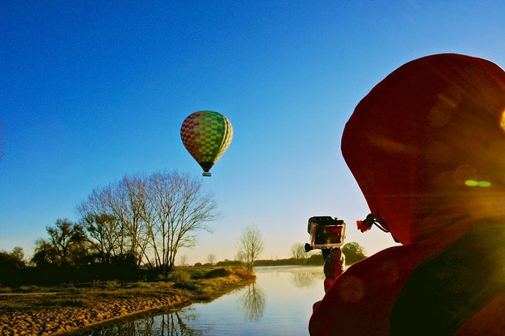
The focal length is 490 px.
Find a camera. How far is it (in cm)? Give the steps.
Pixel: (326, 232)
Edge pixels: (307, 230), (345, 234)
Size in pixels = sqrt((345 - 307)^2 + (234 - 230)^2) = 38 px
Real size: about 6.9 cm
Depth = focal length * real size / size in pixels = 490 * 6.9 / 38 = 89.0 cm
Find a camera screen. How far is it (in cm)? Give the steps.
Pixel: (328, 235)
Edge pixels: (314, 237), (341, 233)
Size in pixels = sqrt((341 - 314)^2 + (237 - 233)^2) = 27 px
Real size: about 5.0 cm
Depth = focal length * real size / size in pixels = 490 * 5.0 / 27 = 90.7 cm
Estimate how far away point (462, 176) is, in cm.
71.3
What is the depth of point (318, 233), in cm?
89.3
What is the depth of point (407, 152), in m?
0.718
